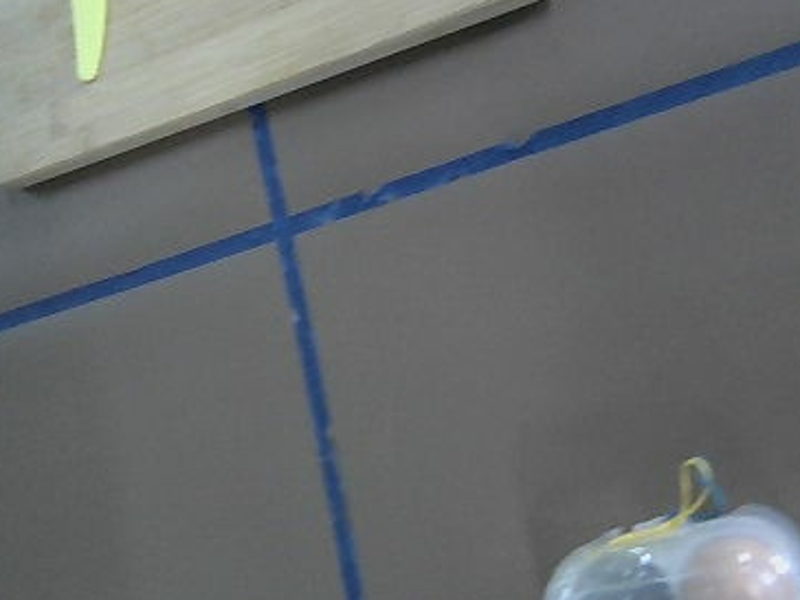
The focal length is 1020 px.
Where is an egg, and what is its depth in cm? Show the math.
Pixel: (737, 583)
Edge pixels: (682, 596), (794, 596)
Apparent size = 794 - 682 = 112 px
True size ≈ 4.3 cm
Depth = focal length * true size / apparent size = 1020 * 4.3 / 112 = 39.2 cm
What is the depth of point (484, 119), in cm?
48.4
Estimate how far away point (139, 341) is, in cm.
54.5
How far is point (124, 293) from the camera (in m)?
0.552
